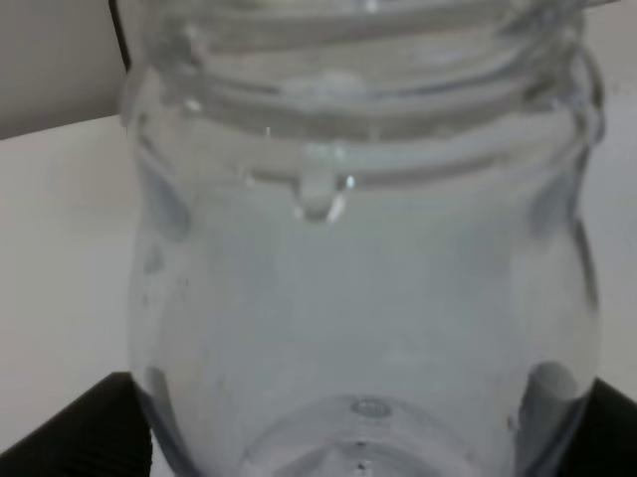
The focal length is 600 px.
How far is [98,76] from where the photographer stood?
326 millimetres
